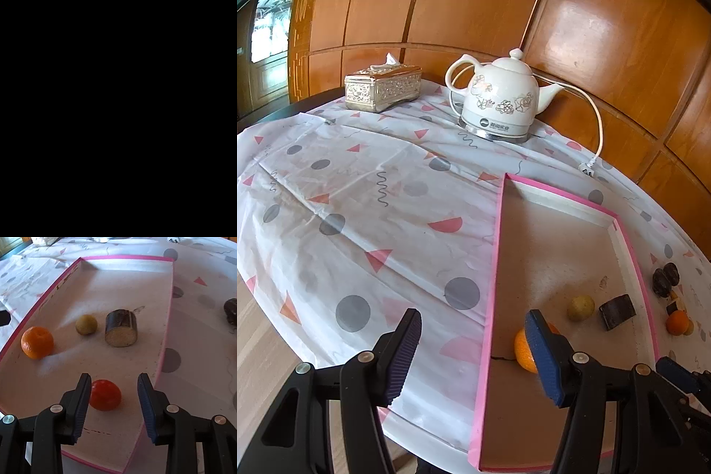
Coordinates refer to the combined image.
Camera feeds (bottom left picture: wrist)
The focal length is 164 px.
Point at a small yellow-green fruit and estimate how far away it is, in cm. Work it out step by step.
Position in the image: (86, 324)
Endpoints: (75, 325), (97, 325)
Size in pixels = 97 - 75 = 22 px
Real size ≈ 2.7 cm
Depth = focal length · real size / size in pixels = 164 · 2.7 / 22 = 20.1 cm
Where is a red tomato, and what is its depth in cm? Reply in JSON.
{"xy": [105, 394], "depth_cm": 13.3}
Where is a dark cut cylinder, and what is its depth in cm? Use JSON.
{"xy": [121, 328], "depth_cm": 16.3}
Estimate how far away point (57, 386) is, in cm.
16.8
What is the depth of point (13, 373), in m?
0.186
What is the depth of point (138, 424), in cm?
13.1
